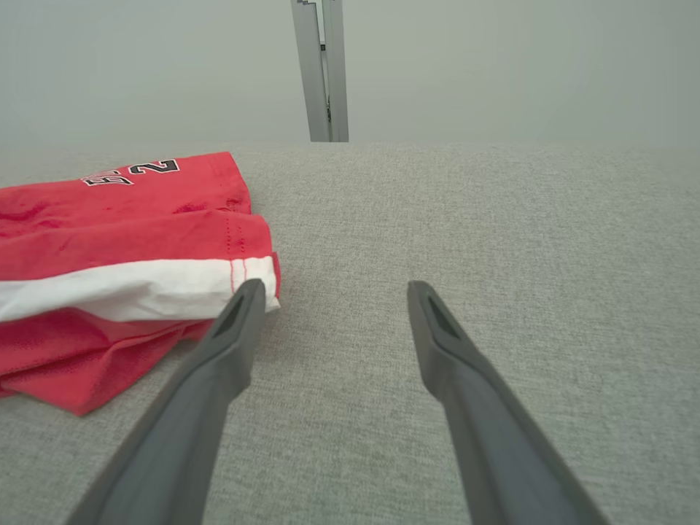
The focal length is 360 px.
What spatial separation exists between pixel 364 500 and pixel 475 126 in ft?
2.028

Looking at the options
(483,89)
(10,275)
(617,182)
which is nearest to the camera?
(10,275)

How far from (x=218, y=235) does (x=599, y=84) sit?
0.637m

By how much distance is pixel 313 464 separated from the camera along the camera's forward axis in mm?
137

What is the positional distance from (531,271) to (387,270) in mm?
79

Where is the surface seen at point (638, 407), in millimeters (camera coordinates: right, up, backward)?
(115, -58, -150)

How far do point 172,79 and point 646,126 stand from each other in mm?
803

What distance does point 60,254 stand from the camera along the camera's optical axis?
0.452 feet

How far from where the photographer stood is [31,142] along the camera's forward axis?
771 millimetres

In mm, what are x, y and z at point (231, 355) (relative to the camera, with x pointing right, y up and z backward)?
(-27, -21, -80)

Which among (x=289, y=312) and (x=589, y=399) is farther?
(x=289, y=312)

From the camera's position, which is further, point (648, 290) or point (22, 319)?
point (648, 290)

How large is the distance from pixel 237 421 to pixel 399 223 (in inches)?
6.09

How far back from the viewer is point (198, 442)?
2.49 inches

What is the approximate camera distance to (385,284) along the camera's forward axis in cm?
20.1

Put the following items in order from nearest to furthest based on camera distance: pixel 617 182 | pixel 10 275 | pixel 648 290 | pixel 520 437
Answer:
pixel 520 437
pixel 10 275
pixel 648 290
pixel 617 182

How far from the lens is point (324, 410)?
15.1 centimetres

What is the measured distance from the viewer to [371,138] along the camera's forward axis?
66.5 centimetres

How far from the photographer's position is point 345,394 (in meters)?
0.156

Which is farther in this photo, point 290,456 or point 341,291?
point 341,291

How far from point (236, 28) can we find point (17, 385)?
61.4 centimetres

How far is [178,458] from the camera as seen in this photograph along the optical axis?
5.8 centimetres

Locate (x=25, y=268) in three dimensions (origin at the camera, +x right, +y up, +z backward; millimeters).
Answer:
(-133, -3, -136)
